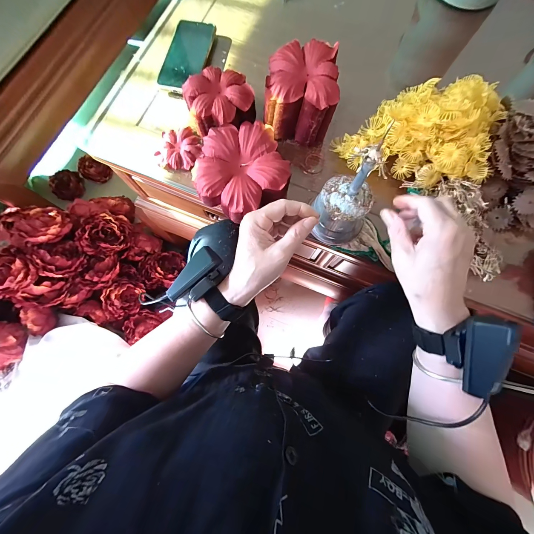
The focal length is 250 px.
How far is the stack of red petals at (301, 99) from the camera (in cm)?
38.4
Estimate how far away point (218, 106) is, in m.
0.37
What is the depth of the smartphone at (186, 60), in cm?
44.6
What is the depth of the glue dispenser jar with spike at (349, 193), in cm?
30.5
